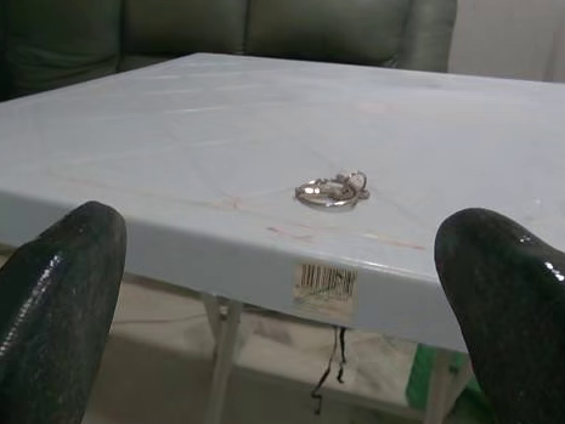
What's nearer the camera in this picture, the point at x=542, y=297 or the point at x=293, y=167?
The point at x=542, y=297.

What's the range from the camera to the point at x=316, y=202 in cm? Roughly is fine.
31 cm.

What's the distance to the point at x=465, y=192 from the camera position in cm? Roughly is fine.
35 cm.

